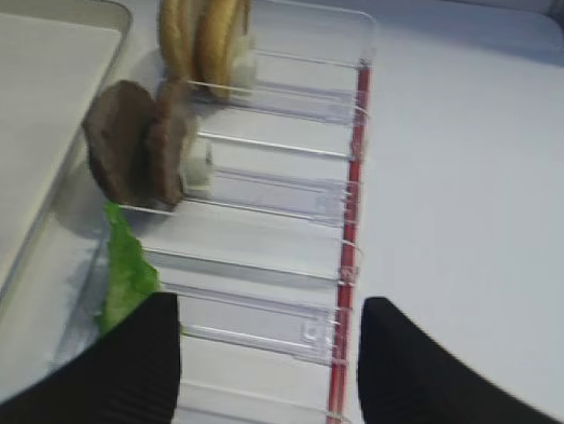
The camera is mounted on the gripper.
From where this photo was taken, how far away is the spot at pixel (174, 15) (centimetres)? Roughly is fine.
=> 40 cm
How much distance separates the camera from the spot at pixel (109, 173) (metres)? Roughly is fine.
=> 0.34 m
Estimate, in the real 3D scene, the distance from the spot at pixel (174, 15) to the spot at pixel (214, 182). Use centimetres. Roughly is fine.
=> 13 cm
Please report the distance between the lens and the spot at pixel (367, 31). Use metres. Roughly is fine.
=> 0.54 m
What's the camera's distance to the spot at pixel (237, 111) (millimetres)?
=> 472 mm
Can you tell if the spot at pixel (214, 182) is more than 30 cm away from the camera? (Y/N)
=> Y
